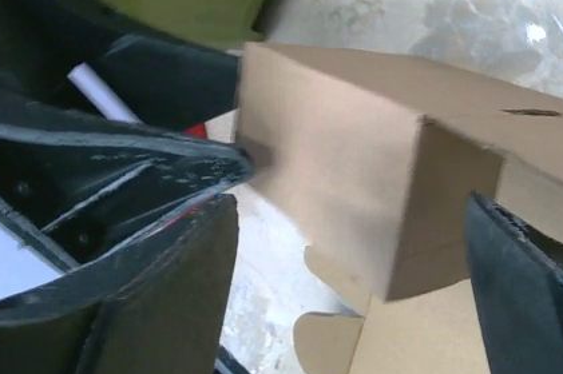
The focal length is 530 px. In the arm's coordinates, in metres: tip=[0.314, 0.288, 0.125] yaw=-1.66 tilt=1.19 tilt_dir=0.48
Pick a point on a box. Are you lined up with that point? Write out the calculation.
Box: pixel (373, 146)
Where the gripper would land, going straight down: (374, 202)
Gap right in the picture ≈ 0.001 m
Gap up in the picture ≈ 0.017 m
Picture right, in the arm's axes = (cos(yaw), sin(yaw)) = (cos(-1.66), sin(-1.66)) = (-0.089, -0.996)
Picture up, in the arm's axes = (-sin(yaw), cos(yaw)) = (0.996, -0.089)
Move = gap right × picture right + gap up × picture up = 0.001 × (-0.089, -0.996) + 0.017 × (0.996, -0.089) = (0.017, -0.003) m
Goal = tip + move = (0.314, 0.288) + (0.017, -0.003) = (0.331, 0.285) m
Distance to move = √(0.017² + (-0.003)²) = 0.017 m
Lined up (within 0.02 m)? 0.017 < 0.02, so yes
